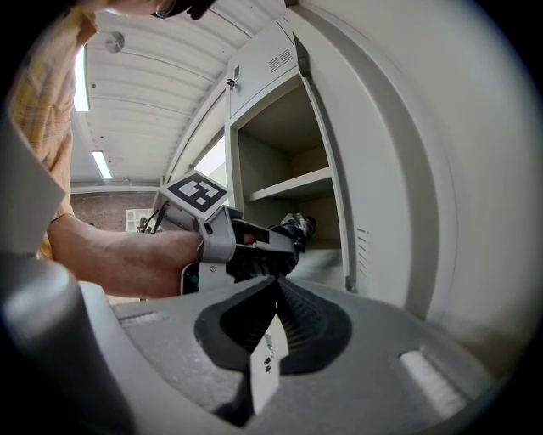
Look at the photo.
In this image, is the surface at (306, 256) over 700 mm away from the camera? No.
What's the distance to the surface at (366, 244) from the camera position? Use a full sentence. The distance between the lens and the surface at (366, 244) is 12.6 cm.
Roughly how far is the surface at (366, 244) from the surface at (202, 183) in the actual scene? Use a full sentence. The segment joining the surface at (366, 244) and the surface at (202, 183) has a length of 20.0 cm.
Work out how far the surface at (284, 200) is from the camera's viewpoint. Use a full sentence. The depth of the surface at (284, 200) is 55.8 cm.
